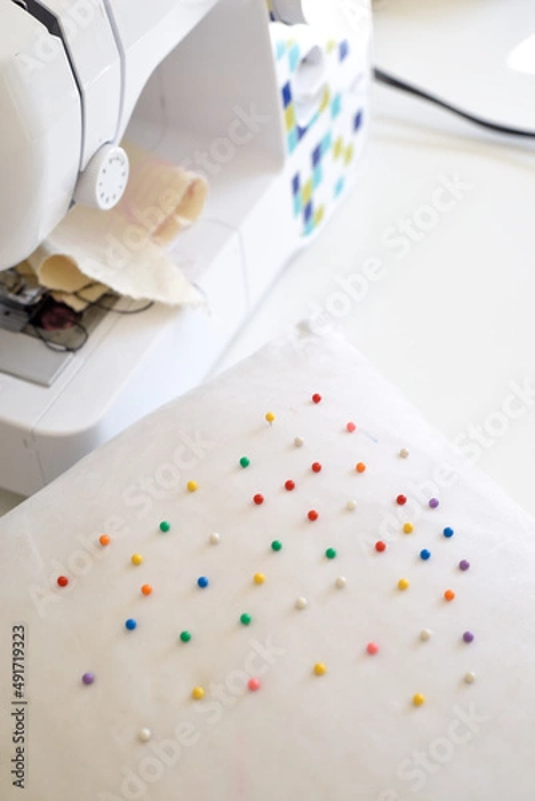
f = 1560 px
> What's the range from the camera to the folded cream fabric at pixel x=126, y=239? Roughly is fine.
It's 0.84 metres away.
> Checking: how far is the folded cream fabric at pixel x=126, y=239 from point x=335, y=454? Roughly is fine.
I get 0.20 metres.
> How far into the scene is point x=294, y=391, counting from the camera? Roughly is fine.
Maybe 0.75 metres.
> From the camera, how far is point x=44, y=403? Roughly is fine.
About 0.79 metres.
> Could you estimate how far point x=419, y=589 is from the camera? Roughly is fine.
0.68 metres or so.
